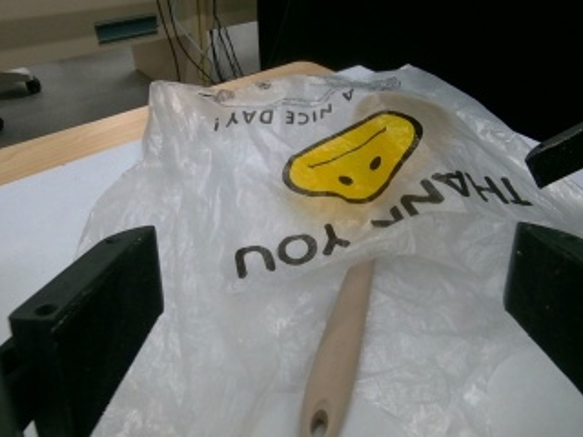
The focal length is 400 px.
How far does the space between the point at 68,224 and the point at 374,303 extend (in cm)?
22.1

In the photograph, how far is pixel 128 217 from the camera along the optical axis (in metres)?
0.290

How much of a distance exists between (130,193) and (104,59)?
2.067m

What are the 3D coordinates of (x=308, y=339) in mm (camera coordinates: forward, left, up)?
(227, -10, -70)

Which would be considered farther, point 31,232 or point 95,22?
point 95,22

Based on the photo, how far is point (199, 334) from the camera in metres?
0.226

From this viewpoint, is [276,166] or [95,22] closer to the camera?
[276,166]

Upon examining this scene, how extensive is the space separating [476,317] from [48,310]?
243 mm

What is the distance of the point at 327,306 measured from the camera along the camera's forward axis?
244 millimetres

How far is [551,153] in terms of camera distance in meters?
0.227

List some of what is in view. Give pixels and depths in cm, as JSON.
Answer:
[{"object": "spoon", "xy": [341, 343], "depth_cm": 22.0}, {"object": "bag", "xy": [288, 210], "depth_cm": 29.4}]

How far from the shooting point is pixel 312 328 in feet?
0.763

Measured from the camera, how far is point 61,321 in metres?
0.062

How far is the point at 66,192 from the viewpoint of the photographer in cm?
31.0

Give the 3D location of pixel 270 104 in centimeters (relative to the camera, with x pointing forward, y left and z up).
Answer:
(40.7, 2.1, 11.7)

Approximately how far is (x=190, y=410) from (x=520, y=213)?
28.8 centimetres

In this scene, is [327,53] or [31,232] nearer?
[31,232]

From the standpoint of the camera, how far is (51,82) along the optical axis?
1793 mm
